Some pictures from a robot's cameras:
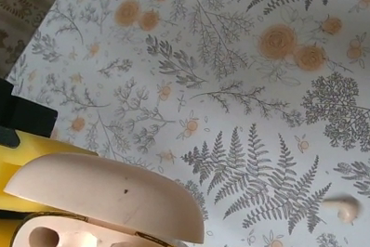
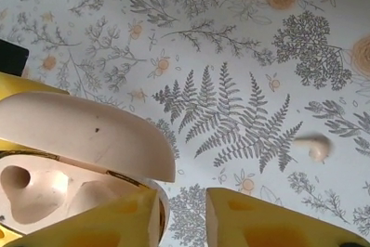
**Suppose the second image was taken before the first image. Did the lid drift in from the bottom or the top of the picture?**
the top

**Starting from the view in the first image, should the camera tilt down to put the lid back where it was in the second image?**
yes

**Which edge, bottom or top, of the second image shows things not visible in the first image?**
bottom

